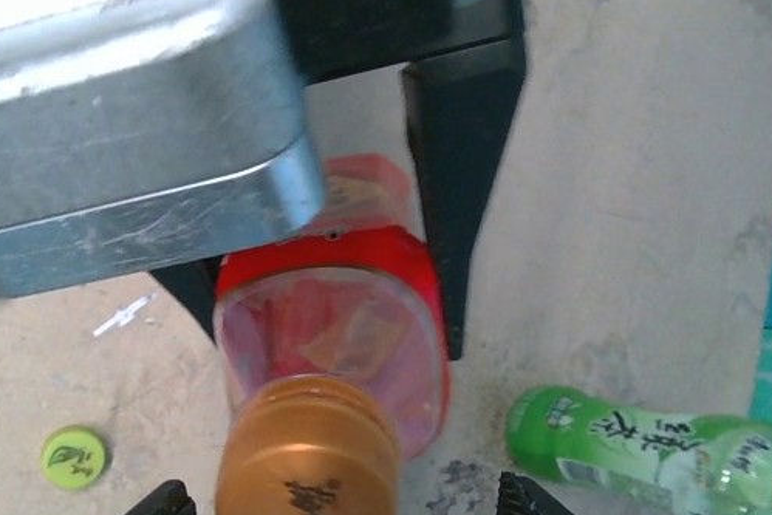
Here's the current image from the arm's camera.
Question: Interpolating halfway from the green bottle at (748, 481) toward the yellow-green cap at (75, 453), is the new point to the right or left of where you started?
Answer: left

Question: If the green bottle at (748, 481) and the yellow-green cap at (75, 453) traded places, would the yellow-green cap at (75, 453) then be on the right or left of the green bottle at (748, 481) in the photo?
Answer: right

